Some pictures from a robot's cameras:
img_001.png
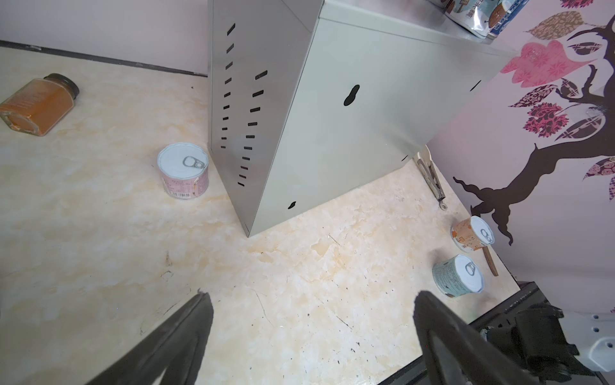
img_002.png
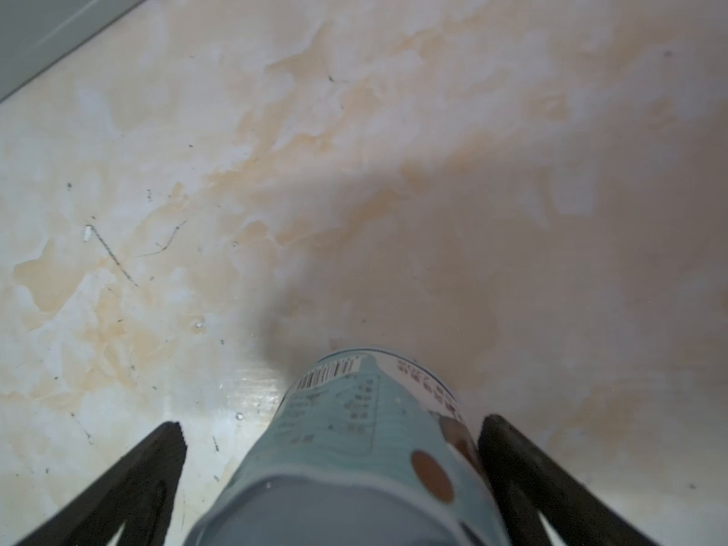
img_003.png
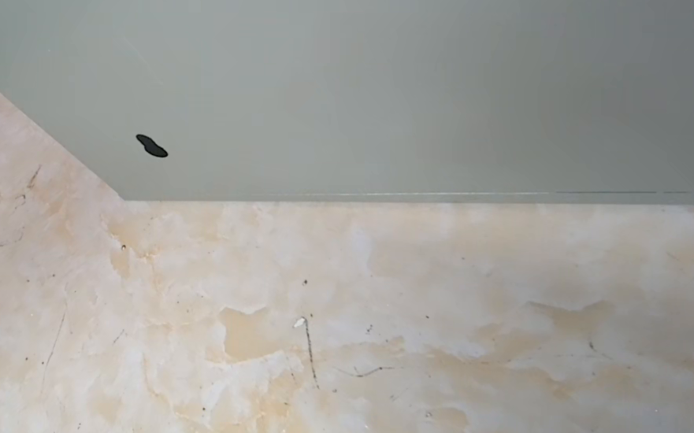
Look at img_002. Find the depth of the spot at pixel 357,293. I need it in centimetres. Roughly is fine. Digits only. 12
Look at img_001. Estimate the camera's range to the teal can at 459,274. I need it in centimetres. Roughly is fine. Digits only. 45
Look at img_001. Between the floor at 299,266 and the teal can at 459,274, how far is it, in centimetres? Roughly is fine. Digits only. 34
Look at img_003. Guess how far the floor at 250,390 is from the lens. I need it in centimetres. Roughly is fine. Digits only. 29
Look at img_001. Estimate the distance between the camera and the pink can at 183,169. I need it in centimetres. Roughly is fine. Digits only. 35
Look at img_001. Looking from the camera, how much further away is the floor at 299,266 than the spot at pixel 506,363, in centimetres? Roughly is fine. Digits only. 34
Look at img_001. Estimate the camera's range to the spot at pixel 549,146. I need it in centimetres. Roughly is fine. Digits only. 58
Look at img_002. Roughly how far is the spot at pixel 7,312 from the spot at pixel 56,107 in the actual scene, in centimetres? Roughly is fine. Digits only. 10
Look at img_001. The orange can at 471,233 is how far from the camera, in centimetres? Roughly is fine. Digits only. 56
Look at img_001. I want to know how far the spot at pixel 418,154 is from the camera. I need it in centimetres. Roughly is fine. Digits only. 73
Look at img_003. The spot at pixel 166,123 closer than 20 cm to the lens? No
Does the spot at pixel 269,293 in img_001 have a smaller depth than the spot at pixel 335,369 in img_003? No
